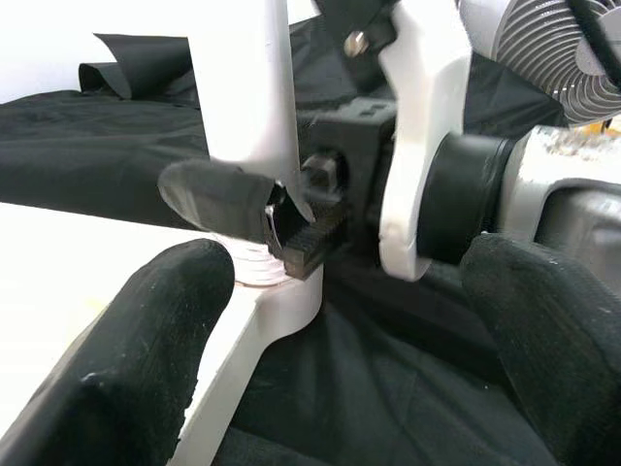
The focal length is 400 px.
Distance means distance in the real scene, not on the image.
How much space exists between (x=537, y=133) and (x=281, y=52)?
86mm

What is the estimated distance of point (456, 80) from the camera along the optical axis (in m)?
0.113

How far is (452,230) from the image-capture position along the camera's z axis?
0.387ft

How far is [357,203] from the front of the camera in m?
0.134

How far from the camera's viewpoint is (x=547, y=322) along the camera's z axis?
0.223 ft

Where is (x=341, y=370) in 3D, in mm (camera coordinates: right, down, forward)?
(13, 66, 190)

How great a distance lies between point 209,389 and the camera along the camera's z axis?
0.472ft

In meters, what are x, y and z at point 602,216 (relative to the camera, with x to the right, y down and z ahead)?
(0.070, -0.004, 0.094)

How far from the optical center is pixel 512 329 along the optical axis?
80 millimetres

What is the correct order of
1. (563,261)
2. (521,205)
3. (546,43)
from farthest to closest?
1. (546,43)
2. (521,205)
3. (563,261)

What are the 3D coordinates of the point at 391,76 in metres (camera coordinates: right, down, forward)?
(0.022, -0.045, 0.112)

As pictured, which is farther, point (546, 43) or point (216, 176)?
point (546, 43)

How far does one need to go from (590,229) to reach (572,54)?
42.7 centimetres

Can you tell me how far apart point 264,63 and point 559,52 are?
16.69 inches

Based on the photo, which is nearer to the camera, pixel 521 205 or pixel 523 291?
pixel 523 291

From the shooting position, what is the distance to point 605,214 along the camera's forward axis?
9.3 cm

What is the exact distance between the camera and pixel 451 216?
0.383 feet

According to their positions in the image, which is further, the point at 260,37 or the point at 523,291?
the point at 260,37

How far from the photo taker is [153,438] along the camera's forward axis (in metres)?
0.062

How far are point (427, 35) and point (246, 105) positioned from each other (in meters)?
0.065

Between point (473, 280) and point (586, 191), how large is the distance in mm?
37

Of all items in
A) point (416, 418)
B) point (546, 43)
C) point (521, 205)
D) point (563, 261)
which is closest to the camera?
point (563, 261)
